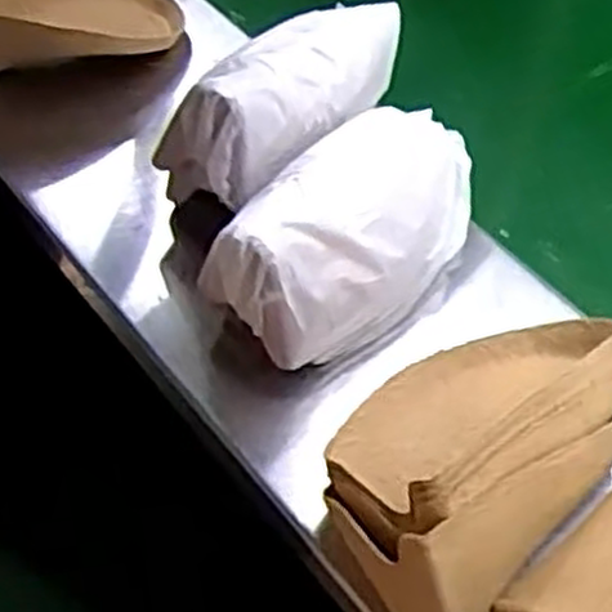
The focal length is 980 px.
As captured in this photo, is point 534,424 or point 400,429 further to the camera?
point 400,429

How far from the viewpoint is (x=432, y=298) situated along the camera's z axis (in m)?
0.661

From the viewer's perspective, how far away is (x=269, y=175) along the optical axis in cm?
59.9

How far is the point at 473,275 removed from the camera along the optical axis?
66.1 centimetres

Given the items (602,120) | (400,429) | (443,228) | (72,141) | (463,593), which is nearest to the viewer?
(463,593)

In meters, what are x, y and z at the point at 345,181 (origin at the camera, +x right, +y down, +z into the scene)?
(0.024, -0.075, 0.584)

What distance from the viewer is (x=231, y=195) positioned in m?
0.612

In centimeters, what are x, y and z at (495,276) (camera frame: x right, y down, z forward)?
(12.7, -2.0, 65.6)

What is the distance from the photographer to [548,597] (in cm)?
46.2

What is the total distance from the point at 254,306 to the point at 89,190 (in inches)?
40.28

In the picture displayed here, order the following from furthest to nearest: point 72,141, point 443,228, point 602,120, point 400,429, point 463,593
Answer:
point 602,120
point 72,141
point 443,228
point 400,429
point 463,593

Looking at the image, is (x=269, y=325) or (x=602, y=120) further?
(x=602, y=120)

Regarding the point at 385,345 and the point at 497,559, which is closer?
the point at 497,559

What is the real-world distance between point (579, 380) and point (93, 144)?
0.414 meters

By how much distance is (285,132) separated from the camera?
0.596 m

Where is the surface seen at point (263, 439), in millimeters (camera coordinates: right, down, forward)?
(-27, 86, 641)

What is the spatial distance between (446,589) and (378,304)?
18.7cm

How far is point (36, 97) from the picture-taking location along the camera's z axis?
2.472ft

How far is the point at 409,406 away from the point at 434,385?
0.078 ft

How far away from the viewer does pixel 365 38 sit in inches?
26.03

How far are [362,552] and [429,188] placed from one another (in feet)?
0.736

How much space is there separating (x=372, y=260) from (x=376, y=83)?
0.149 metres

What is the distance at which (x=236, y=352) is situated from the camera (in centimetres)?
64.5
